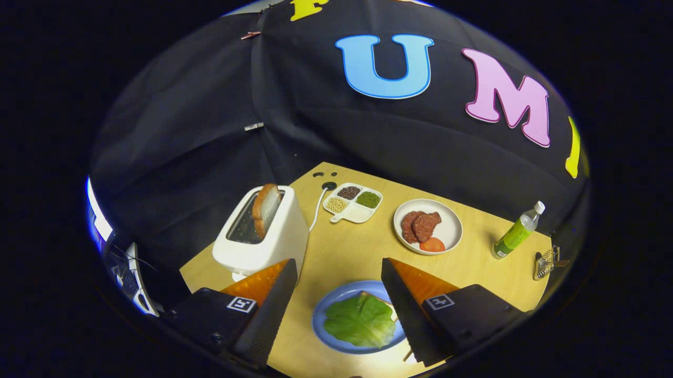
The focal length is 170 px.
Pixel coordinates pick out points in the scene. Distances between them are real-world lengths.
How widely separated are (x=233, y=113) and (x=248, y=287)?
886 mm

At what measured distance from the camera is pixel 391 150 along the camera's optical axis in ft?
1.965

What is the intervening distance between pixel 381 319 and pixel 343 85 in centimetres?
77.7

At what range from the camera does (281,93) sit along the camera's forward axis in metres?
0.652

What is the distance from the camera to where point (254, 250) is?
0.747ft

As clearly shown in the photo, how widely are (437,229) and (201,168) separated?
972mm

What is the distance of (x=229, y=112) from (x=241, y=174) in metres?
0.382

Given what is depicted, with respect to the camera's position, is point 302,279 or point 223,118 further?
point 223,118

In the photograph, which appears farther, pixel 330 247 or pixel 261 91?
pixel 261 91

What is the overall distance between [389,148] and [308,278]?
0.548 metres

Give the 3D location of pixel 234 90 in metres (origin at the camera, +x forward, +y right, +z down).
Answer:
(0.552, -0.521, -0.591)

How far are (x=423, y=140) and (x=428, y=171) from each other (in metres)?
0.132

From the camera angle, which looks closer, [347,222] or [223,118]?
[347,222]

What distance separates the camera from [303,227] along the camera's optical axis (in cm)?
39.4

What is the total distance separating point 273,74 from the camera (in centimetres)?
57.3

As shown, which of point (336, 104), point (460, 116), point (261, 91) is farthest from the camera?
point (261, 91)

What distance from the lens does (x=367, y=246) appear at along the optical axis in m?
0.413

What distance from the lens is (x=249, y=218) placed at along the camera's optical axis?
11.71 inches

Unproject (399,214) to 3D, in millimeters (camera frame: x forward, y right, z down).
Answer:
(471, 166, 61)

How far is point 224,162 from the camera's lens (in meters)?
0.696

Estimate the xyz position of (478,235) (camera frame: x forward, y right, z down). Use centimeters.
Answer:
(39.0, 41.7, 13.9)

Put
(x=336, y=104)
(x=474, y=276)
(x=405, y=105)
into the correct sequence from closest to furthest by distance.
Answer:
(x=474, y=276) < (x=405, y=105) < (x=336, y=104)

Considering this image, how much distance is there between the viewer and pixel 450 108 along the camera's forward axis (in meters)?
0.374
